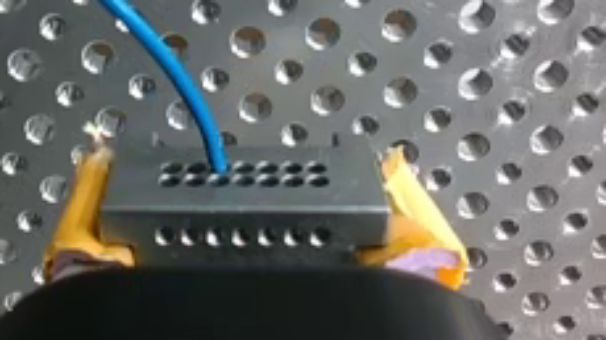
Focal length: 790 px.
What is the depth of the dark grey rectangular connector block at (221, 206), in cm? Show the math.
True size ≈ 4.0 cm
Endpoints: (104, 206), (388, 206)
Size in pixels = 388 - 104 = 284 px
Depth = focal length * true size / size in pixels = 790 * 4.0 / 284 = 11.1 cm
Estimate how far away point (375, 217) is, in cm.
11.1
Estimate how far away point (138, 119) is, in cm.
22.1
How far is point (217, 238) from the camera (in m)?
0.115
